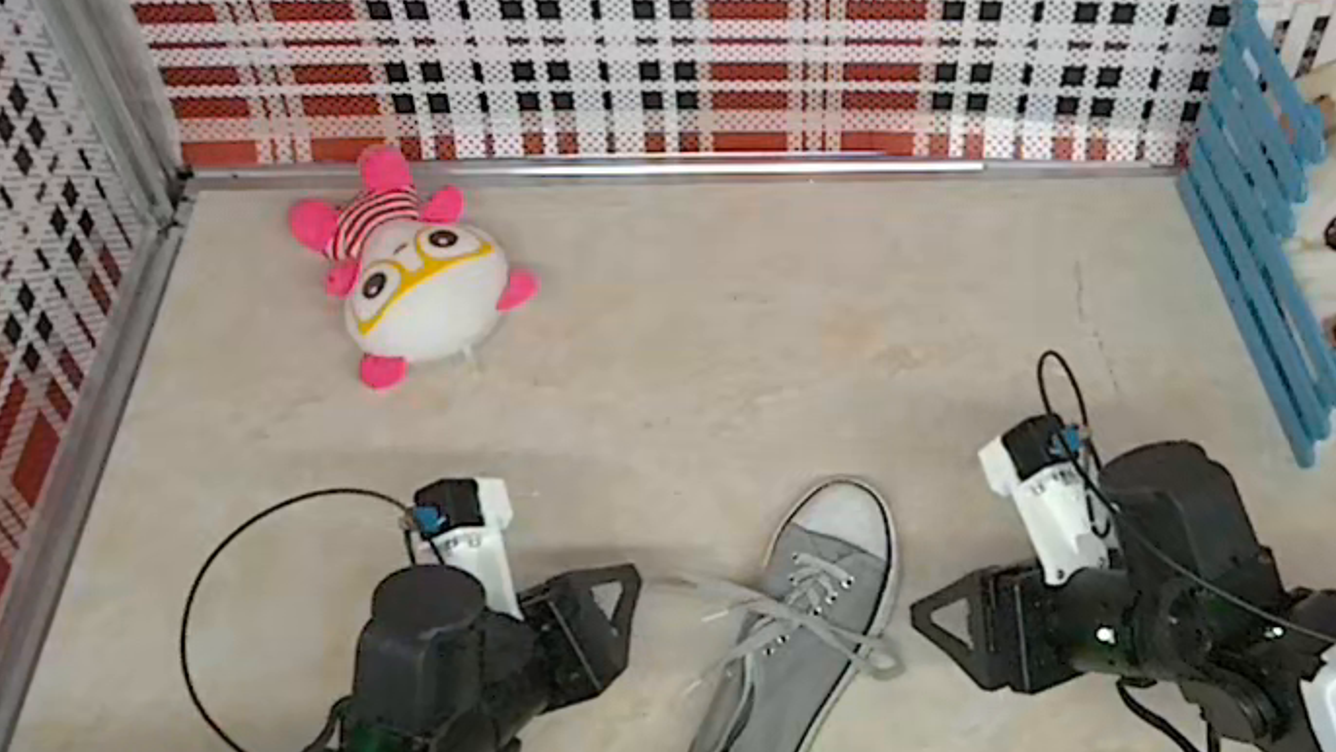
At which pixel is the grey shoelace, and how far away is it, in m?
(811, 591), 0.929 m
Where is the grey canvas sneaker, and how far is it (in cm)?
(832, 569), 94.4 cm
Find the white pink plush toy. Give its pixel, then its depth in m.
(413, 277), 1.060 m
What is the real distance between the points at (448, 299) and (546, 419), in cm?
11.7
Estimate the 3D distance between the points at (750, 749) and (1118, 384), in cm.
42.2
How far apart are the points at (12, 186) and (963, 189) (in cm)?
76.4
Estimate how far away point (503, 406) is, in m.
1.093
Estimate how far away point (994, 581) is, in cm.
79.5
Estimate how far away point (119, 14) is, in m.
1.170
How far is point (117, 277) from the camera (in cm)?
122.4
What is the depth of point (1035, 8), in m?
1.175
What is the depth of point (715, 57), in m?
1.218
